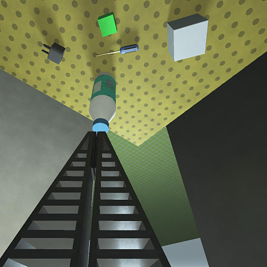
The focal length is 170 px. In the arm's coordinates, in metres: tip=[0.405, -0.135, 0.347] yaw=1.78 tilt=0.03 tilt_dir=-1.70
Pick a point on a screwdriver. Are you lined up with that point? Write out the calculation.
Screwdriver: pixel (123, 50)
Where the gripper would land: (109, 32)
Error right in the image ≈ 0.033 m
Error up in the image ≈ -0.029 m
Image right, in the arm's axes = (cos(yaw), sin(yaw)) = (cos(1.78), sin(1.78)) = (-0.208, 0.978)
Image up, in the arm's axes = (-sin(yaw), cos(yaw)) = (-0.978, -0.208)
Move = error right × image right + error up × image up = 0.033 × (-0.208, 0.978) + (-0.029) × (-0.978, -0.208) = (0.021, 0.038) m
New position = tip + move = (0.405, -0.135) + (0.021, 0.038) = (0.426, -0.097) m
Length of the move = √(0.021² + 0.038²) = 0.043 m
Lined up (within 0.02 m)? 0.043 ≥ 0.02, so no
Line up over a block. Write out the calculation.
Block: pixel (107, 24)
Where the gripper would land: (109, 32)
Error right in the image ≈ -0.002 m
Error up in the image ≈ 0.021 m
Image right, in the arm's axes = (cos(yaw), sin(yaw)) = (cos(1.78), sin(1.78)) = (-0.208, 0.978)
Image up, in the arm's axes = (-sin(yaw), cos(yaw)) = (-0.978, -0.208)
Move = error right × image right + error up × image up = -0.002 × (-0.208, 0.978) + 0.021 × (-0.978, -0.208) = (-0.020, -0.006) m
New position = tip + move = (0.405, -0.135) + (-0.020, -0.006) = (0.385, -0.141) m
Length of the move = √((-0.020)² + (-0.006)²) = 0.021 m
Lined up before moving (within 0.02 m)? 0.021 ≥ 0.02, so no
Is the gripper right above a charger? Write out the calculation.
Charger: pixel (55, 52)
Where the gripper would land: (109, 32)
Error right in the image ≈ -0.111 m
Error up in the image ≈ -0.030 m
Image right, in the arm's axes = (cos(yaw), sin(yaw)) = (cos(1.78), sin(1.78)) = (-0.208, 0.978)
Image up, in the arm's axes = (-sin(yaw), cos(yaw)) = (-0.978, -0.208)
Move = error right × image right + error up × image up = -0.111 × (-0.208, 0.978) + (-0.030) × (-0.978, -0.208) = (0.052, -0.102) m
New position = tip + move = (0.405, -0.135) + (0.052, -0.102) = (0.457, -0.237) m
Length of the move = √(0.052² + (-0.102)²) = 0.114 m
Lined up (within 0.02 m)? 0.114 ≥ 0.02, so no
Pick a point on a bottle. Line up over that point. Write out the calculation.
Bottle: pixel (102, 101)
Where the gripper would land: (109, 32)
Error right in the image ≈ -0.007 m
Error up in the image ≈ -0.086 m
Image right, in the arm's axes = (cos(yaw), sin(yaw)) = (cos(1.78), sin(1.78)) = (-0.208, 0.978)
Image up, in the arm's axes = (-sin(yaw), cos(yaw)) = (-0.978, -0.208)
Move = error right × image right + error up × image up = -0.007 × (-0.208, 0.978) + (-0.086) × (-0.978, -0.208) = (0.086, 0.011) m
New position = tip + move = (0.405, -0.135) + (0.086, 0.011) = (0.491, -0.124) m
Length of the move = √(0.086² + 0.011²) = 0.087 m
Lined up before moving (within 0.02 m)? 0.087 ≥ 0.02, so no
